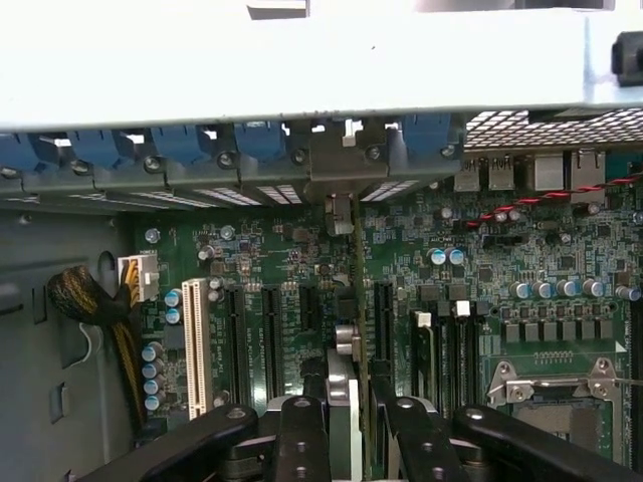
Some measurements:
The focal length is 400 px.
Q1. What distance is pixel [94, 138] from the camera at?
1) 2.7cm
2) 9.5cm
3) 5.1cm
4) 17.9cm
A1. 2

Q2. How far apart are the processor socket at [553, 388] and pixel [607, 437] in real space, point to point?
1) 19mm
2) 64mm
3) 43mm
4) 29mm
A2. 3

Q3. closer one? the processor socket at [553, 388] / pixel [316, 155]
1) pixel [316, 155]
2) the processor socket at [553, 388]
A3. 1

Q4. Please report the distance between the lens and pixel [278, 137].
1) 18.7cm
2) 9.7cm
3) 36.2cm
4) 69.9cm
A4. 2

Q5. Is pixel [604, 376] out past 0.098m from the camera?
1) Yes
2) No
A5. 1

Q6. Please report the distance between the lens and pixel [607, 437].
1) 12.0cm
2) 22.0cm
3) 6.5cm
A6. 2

